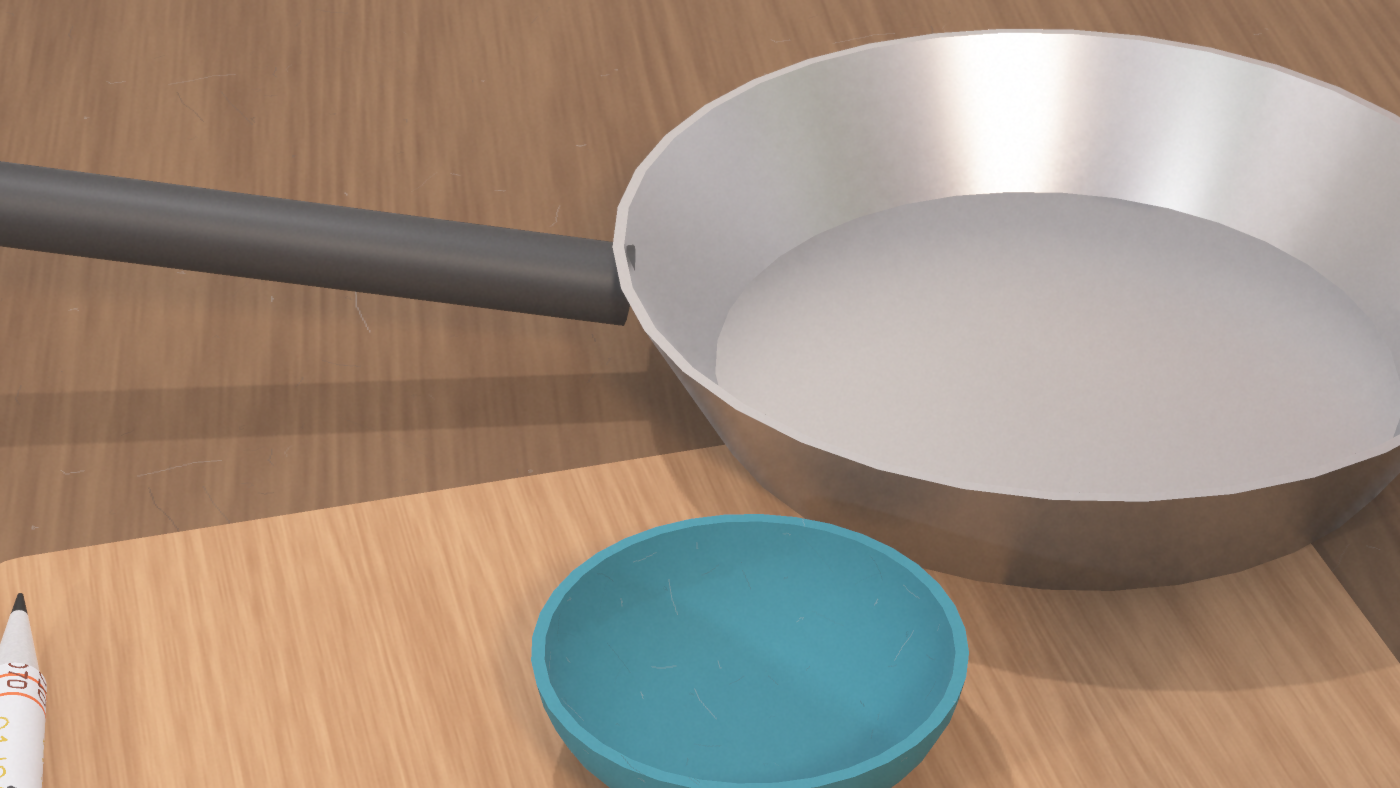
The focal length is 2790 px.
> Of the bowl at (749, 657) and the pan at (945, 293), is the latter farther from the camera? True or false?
true
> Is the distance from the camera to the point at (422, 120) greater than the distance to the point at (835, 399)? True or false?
true
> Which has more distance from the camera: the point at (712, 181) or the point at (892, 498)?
point at (712, 181)
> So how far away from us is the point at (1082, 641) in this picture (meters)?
0.670
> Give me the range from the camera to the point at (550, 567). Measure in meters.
0.695
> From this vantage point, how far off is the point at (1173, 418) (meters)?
0.740
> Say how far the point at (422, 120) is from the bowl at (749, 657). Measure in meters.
0.295
